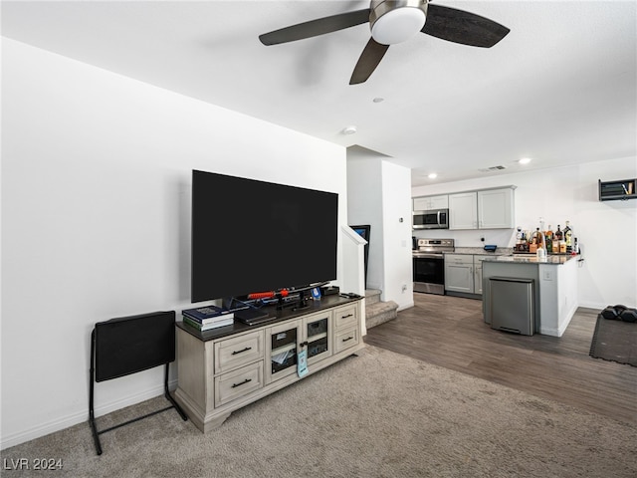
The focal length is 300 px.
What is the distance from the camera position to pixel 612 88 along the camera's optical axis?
8.17ft

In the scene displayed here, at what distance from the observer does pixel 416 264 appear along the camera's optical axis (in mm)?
6555

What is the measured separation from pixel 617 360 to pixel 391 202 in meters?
3.12

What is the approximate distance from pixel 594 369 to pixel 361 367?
209cm

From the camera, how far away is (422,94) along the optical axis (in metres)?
2.56

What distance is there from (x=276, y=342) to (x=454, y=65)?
8.02ft

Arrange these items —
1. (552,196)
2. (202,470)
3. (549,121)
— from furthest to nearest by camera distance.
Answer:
(552,196) > (549,121) > (202,470)

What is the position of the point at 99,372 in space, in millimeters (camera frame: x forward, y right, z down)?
(1926, -1417, 864)

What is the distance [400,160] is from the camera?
471 centimetres

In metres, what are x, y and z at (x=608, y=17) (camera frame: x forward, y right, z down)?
(1.68, 1.63, -1.25)

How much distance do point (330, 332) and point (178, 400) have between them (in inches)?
52.0

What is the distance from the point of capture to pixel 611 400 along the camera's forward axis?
220 cm

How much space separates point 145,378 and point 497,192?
634 cm

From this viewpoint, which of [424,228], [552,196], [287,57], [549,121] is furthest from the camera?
[424,228]

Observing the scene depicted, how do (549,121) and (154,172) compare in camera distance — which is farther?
(549,121)

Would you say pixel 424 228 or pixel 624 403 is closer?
pixel 624 403

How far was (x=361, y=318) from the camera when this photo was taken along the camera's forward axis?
11.1 ft

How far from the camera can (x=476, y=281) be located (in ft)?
18.7

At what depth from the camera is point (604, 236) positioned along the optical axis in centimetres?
489

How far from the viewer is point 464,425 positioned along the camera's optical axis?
194cm

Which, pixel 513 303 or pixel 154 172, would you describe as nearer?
pixel 154 172

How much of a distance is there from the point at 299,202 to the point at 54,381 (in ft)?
7.07

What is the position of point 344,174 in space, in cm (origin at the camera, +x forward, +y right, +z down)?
(392, 35, -84)
